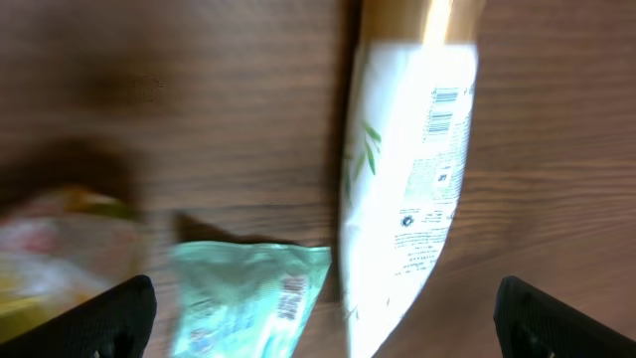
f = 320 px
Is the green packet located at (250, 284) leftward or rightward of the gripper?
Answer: left
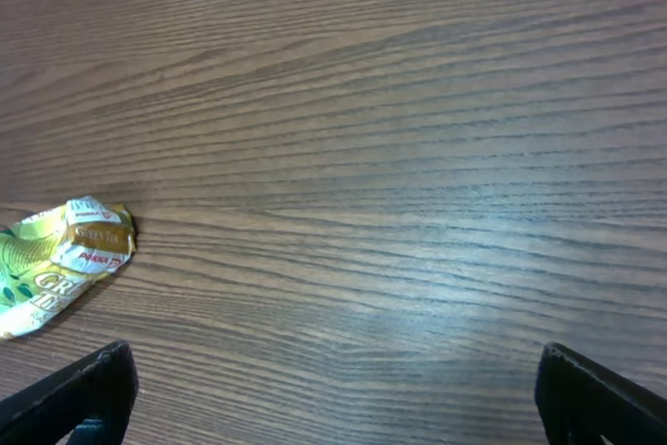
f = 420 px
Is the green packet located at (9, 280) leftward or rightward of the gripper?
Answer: left
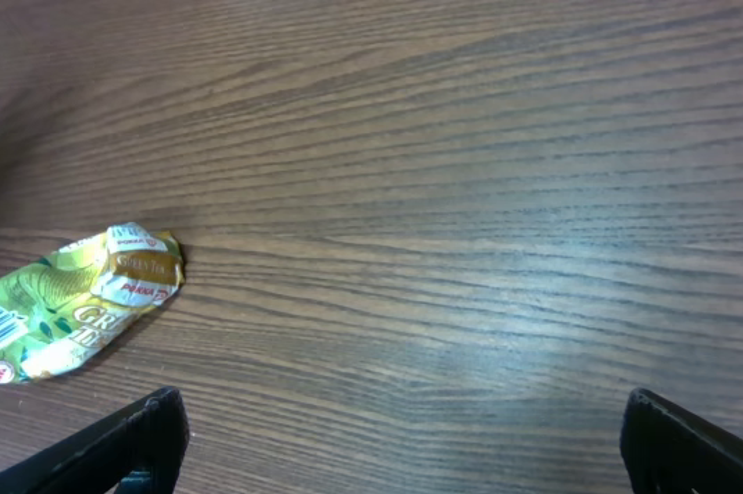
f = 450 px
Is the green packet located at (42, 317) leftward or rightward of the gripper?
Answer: left
